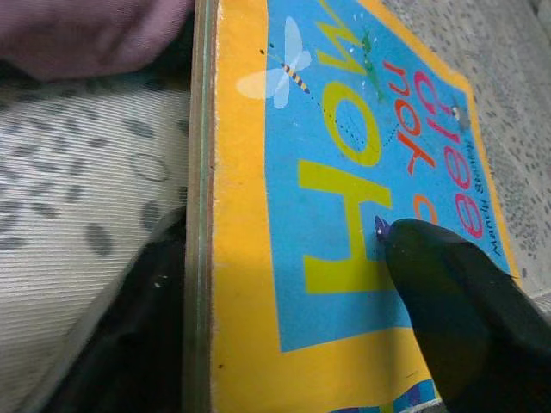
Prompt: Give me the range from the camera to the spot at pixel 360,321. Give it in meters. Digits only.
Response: 0.095

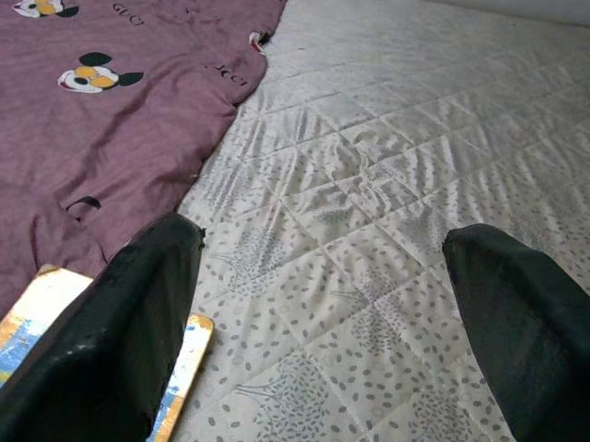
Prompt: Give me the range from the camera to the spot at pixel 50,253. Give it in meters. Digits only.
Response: 0.388

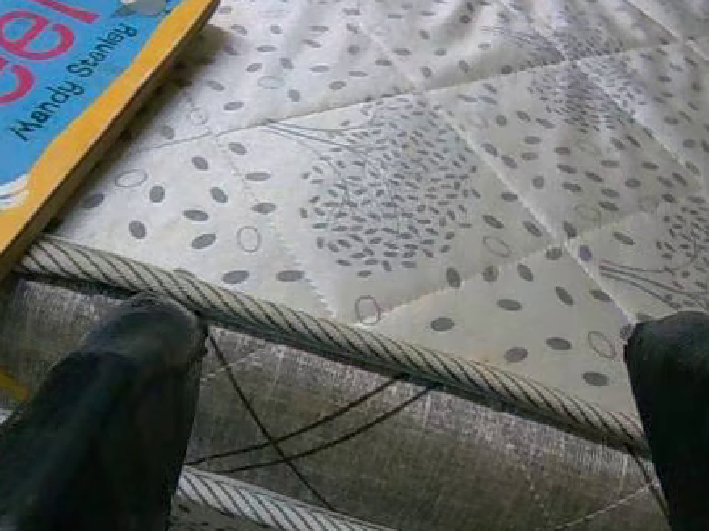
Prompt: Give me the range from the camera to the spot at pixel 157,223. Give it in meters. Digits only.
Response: 0.223

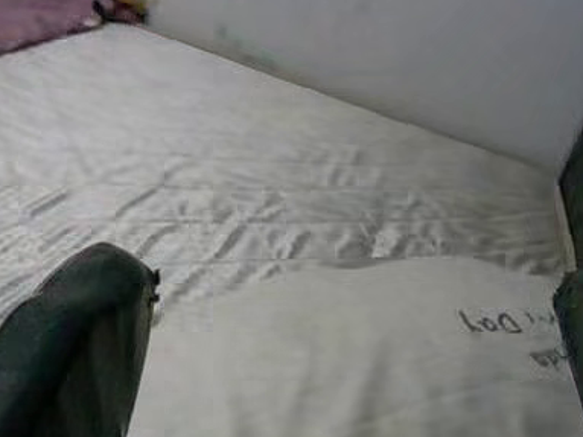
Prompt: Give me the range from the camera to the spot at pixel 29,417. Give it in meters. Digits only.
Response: 0.059

